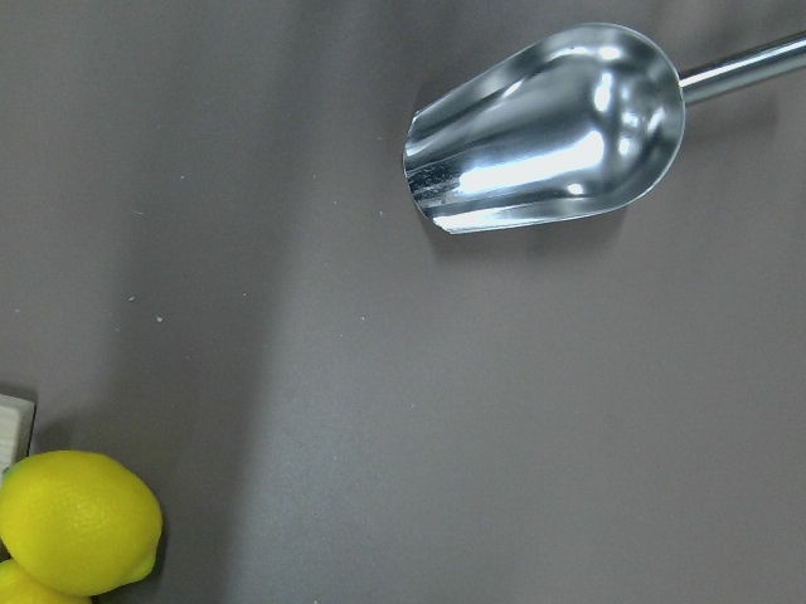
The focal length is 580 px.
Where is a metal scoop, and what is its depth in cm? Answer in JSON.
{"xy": [548, 126], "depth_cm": 31.7}
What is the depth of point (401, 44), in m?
0.333
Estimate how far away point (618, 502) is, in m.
0.366
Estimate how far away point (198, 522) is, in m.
0.351
